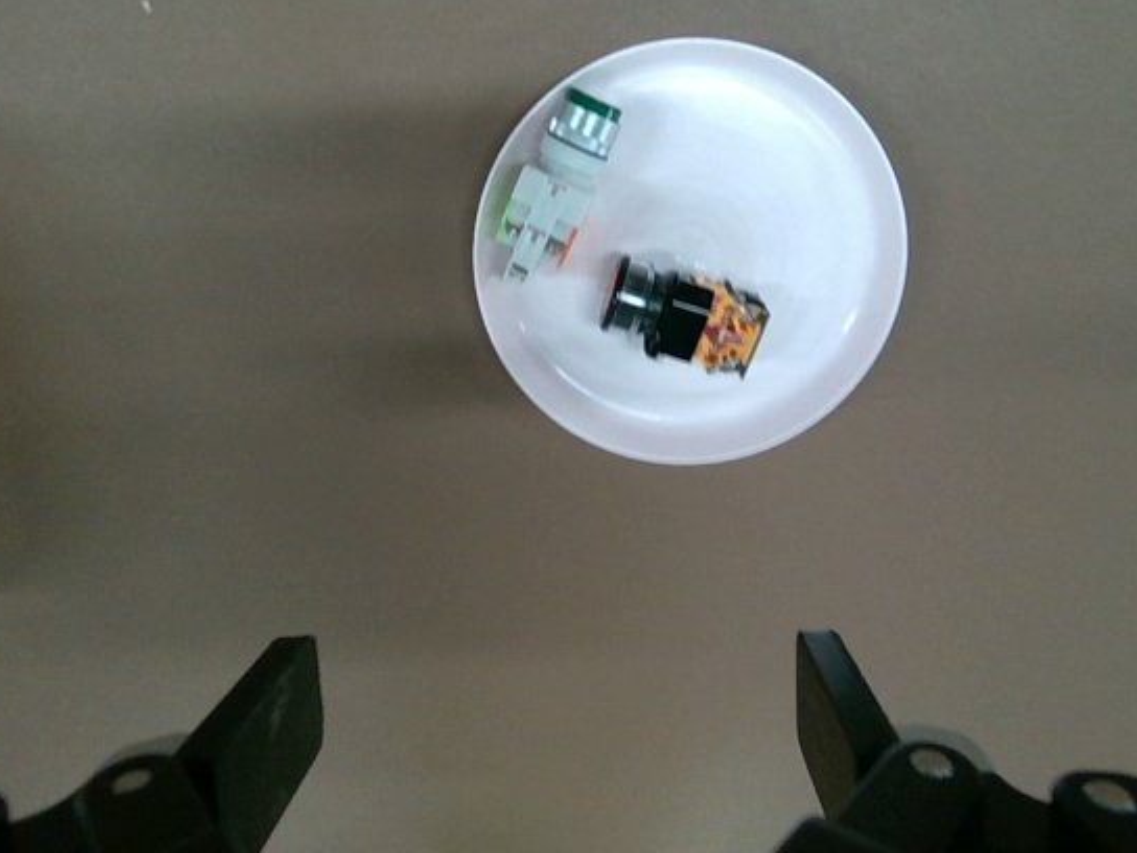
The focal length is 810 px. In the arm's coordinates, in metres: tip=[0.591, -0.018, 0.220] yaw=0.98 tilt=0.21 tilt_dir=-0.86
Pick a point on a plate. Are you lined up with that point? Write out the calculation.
Plate: at (747, 174)
Where the gripper would land: (608, 333)
Error right in the image ≈ 0.060 m
Error up in the image ≈ 0.072 m
Image right, in the arm's axes = (cos(yaw), sin(yaw)) = (cos(0.98), sin(0.98)) = (0.557, 0.830)
Image up, in the arm's axes = (-sin(yaw), cos(yaw)) = (-0.830, 0.557)
Move = error right × image right + error up × image up = 0.060 × (0.557, 0.830) + 0.072 × (-0.830, 0.557) = (-0.026, 0.090) m
Goal = tip + move = (0.591, -0.018) + (-0.026, 0.090) = (0.565, 0.072) m
Distance to move = √((-0.026)² + 0.090²) = 0.094 m
Lined up (within 0.02 m)? 0.094 ≥ 0.02, so no
